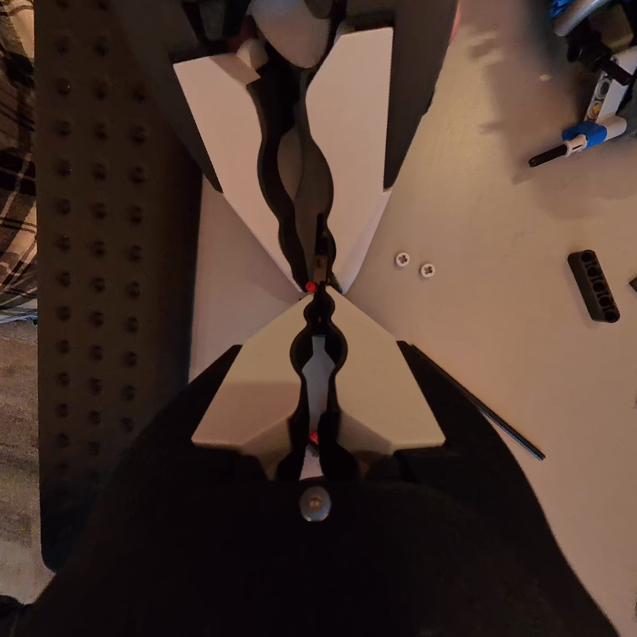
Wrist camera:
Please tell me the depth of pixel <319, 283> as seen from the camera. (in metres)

0.15 meters

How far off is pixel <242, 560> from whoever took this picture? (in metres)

0.04 meters

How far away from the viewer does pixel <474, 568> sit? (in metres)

0.04 meters

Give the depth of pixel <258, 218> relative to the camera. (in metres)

0.11 meters

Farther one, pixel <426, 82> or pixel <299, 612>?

Pixel <426, 82>

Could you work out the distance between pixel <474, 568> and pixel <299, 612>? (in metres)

0.03 meters

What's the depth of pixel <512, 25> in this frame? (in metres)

0.13 meters

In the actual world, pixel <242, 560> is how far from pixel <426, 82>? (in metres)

0.11 meters

